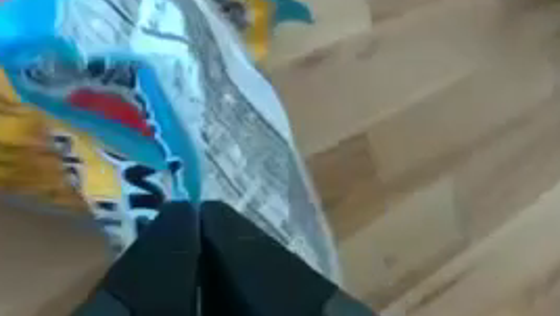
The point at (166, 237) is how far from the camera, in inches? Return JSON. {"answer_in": 3.5}
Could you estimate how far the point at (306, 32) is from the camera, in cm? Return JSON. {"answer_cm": 30.9}
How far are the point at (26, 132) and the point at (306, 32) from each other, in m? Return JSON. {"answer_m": 0.158}
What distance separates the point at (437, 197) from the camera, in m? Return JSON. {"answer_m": 0.375}
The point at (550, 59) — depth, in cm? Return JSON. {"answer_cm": 43.8}
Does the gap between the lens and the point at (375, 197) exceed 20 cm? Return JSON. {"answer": true}
